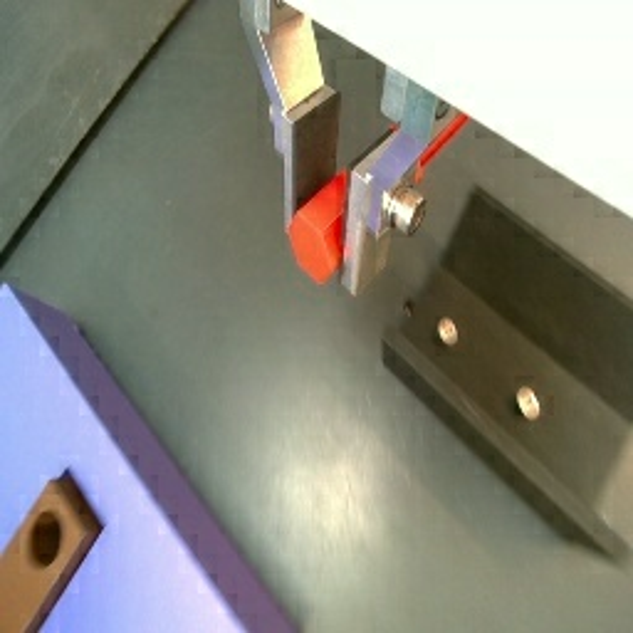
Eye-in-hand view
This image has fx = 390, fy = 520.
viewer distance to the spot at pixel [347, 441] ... 23.0 centimetres
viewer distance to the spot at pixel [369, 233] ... 12.5 centimetres
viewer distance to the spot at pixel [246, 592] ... 19.6 centimetres
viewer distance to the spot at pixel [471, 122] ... 26.1 centimetres
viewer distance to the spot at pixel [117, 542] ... 18.7 centimetres
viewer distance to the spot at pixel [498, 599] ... 19.9 centimetres
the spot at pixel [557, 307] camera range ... 20.3 centimetres
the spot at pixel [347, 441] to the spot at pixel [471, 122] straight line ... 18.0 centimetres
